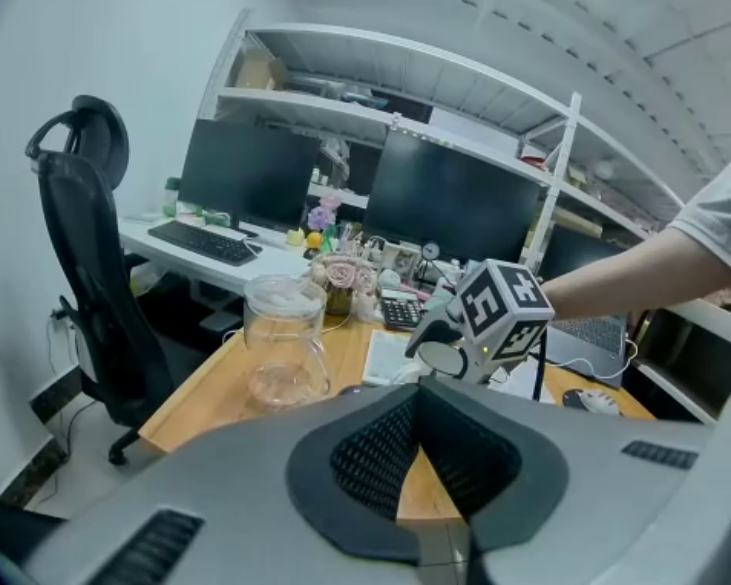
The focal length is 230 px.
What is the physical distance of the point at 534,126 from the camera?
1.009 metres

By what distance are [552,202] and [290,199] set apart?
1243 mm

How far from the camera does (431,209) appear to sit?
2.357 ft

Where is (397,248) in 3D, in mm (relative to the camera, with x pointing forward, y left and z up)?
(710, -99, 137)

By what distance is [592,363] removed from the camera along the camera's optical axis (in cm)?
45.4

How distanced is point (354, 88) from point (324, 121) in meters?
0.707

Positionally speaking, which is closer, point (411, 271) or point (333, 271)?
point (333, 271)

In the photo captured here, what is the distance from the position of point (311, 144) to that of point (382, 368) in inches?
31.28

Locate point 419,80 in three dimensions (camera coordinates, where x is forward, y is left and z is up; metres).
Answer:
(1.026, -0.263, 1.278)

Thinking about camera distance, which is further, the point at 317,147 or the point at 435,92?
the point at 435,92

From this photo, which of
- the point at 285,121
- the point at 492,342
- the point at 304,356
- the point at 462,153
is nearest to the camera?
the point at 492,342

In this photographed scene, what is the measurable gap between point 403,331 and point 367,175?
280.9cm

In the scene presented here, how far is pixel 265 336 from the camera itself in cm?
26.6

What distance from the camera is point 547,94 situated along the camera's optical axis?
1.082 m

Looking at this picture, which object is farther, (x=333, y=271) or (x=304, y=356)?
(x=333, y=271)

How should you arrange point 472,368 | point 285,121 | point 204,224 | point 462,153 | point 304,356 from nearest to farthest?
point 472,368
point 304,356
point 462,153
point 204,224
point 285,121

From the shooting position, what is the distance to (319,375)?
293 millimetres

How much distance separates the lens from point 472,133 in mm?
2962

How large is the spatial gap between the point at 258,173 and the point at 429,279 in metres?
0.759

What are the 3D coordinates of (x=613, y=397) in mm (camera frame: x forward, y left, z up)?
(369, -622, -308)

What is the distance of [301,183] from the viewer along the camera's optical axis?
0.810m

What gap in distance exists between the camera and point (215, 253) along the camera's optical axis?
671 mm

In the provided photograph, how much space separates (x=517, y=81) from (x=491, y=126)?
619 mm
